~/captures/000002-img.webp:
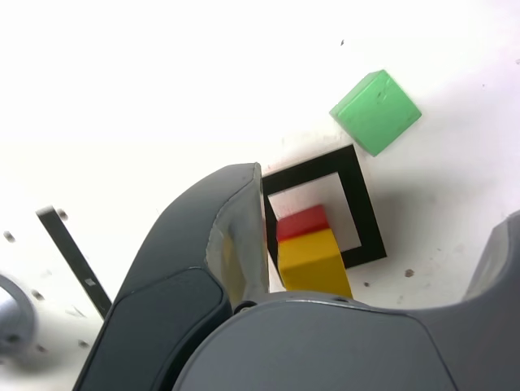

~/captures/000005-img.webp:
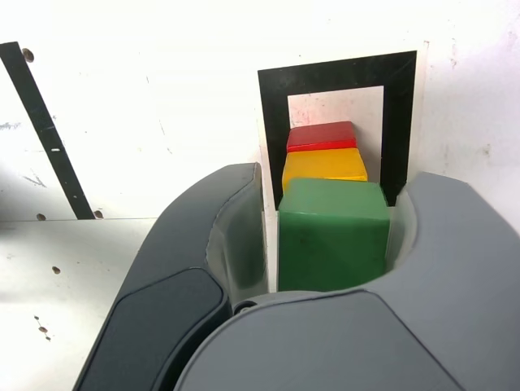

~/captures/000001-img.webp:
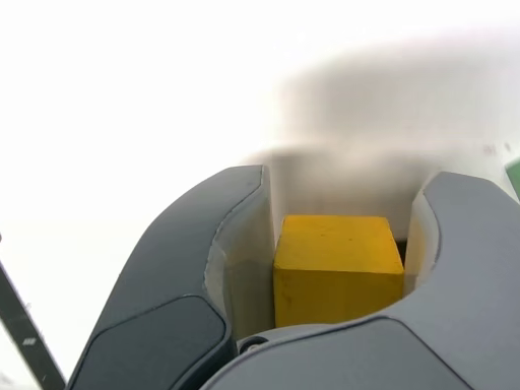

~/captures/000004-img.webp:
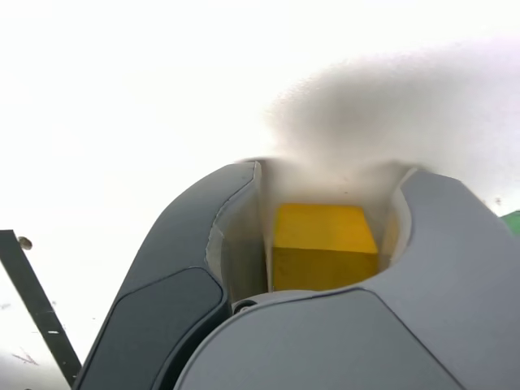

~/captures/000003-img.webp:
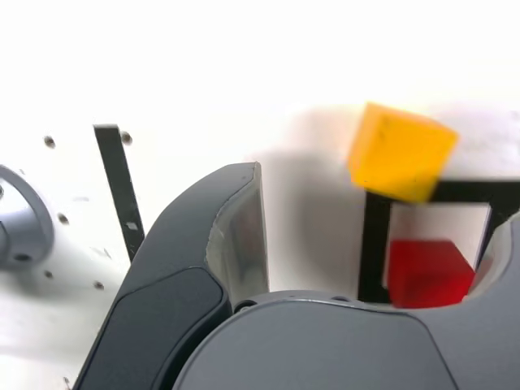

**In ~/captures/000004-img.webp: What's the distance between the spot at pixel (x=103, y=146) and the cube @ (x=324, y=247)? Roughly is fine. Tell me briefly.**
The distance is about 117 mm.

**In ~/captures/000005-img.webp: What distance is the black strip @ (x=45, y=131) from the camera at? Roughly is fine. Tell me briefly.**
Somewhere near 258 mm.

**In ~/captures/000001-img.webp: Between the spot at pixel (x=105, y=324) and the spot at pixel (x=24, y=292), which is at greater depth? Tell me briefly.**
The more distant is the spot at pixel (x=24, y=292).

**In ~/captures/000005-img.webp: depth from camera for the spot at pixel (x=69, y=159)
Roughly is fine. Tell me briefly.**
Maybe 267 mm.

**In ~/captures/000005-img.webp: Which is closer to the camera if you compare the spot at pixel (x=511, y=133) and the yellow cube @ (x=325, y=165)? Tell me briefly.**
The yellow cube @ (x=325, y=165) is closest.

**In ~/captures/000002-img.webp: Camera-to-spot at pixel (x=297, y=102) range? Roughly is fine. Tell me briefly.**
The depth is 247 mm.

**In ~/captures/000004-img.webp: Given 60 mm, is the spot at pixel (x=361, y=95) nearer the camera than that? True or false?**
false

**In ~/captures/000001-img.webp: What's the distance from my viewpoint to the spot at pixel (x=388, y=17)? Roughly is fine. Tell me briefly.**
Its depth is about 154 mm.

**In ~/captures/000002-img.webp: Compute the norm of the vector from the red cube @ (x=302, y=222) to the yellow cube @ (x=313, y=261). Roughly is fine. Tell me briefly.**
Around 52 mm.

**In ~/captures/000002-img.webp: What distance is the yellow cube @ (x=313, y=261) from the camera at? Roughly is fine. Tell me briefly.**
Maybe 207 mm.

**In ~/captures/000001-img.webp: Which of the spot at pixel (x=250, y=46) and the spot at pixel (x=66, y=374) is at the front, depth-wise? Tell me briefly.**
The spot at pixel (x=250, y=46).

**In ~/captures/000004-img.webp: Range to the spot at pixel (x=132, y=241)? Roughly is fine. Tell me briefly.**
Maybe 179 mm.

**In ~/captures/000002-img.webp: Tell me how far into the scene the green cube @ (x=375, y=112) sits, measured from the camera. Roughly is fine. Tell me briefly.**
205 mm, roughly.

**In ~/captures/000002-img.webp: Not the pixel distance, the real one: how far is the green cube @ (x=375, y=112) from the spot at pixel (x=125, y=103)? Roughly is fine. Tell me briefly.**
Approximately 193 mm.

